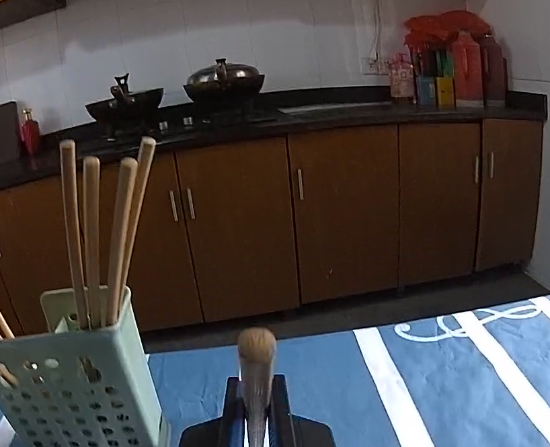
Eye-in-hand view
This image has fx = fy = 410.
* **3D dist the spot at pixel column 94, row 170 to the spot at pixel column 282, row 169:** 4.0 feet.
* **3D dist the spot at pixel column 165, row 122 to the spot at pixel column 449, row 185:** 3.5 feet.
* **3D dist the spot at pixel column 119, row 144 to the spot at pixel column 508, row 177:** 4.9 feet.
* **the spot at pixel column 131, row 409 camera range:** 0.8 feet.
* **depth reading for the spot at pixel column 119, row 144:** 4.4 feet.
